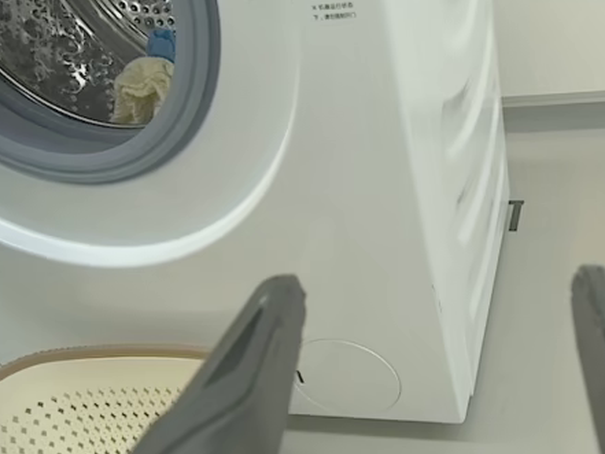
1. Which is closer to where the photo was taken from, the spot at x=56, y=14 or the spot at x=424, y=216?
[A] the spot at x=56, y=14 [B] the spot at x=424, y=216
B
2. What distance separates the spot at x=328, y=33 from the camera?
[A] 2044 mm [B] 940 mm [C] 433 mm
C
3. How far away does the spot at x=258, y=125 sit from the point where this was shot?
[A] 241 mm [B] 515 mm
B
